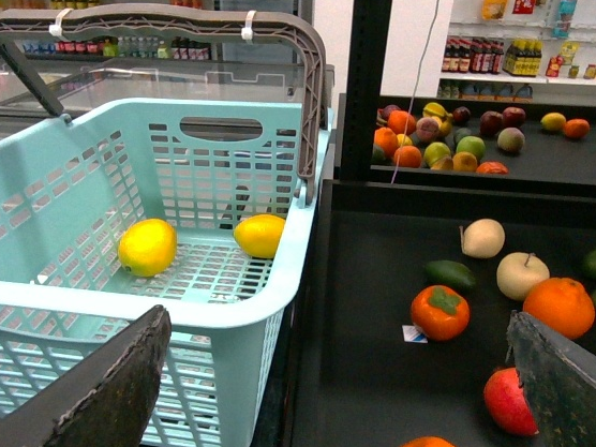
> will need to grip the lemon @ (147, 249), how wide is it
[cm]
roughly 6.5 cm
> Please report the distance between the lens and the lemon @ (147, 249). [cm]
roughly 49.1 cm
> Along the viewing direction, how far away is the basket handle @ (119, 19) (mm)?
roughly 312 mm
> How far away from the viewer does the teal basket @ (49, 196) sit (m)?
roughly 0.412 m
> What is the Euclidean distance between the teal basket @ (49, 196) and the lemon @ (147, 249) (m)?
roughly 0.117 m
